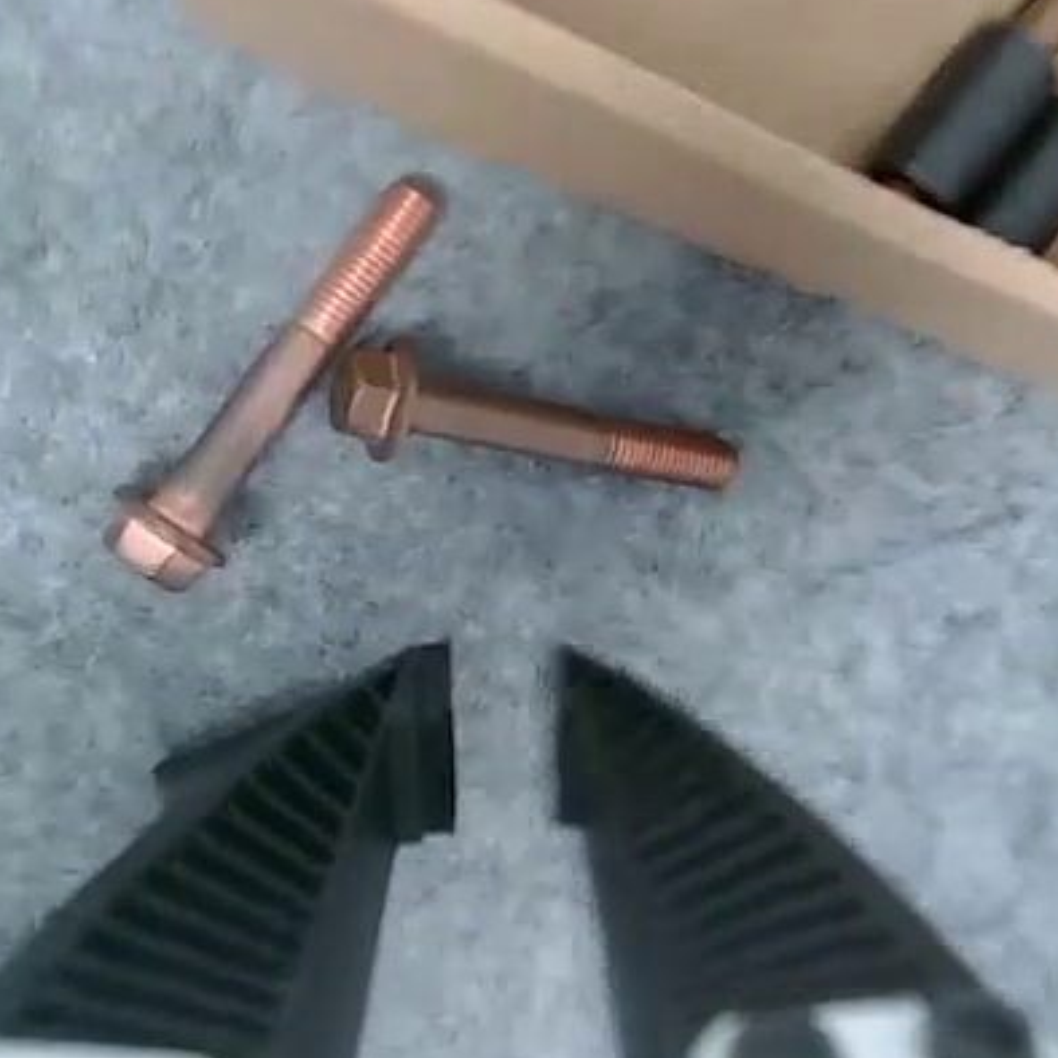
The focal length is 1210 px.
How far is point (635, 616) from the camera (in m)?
0.232
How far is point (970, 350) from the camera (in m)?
0.238
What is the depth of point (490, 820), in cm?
23.1
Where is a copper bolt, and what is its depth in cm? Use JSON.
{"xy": [162, 533], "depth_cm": 18.5}
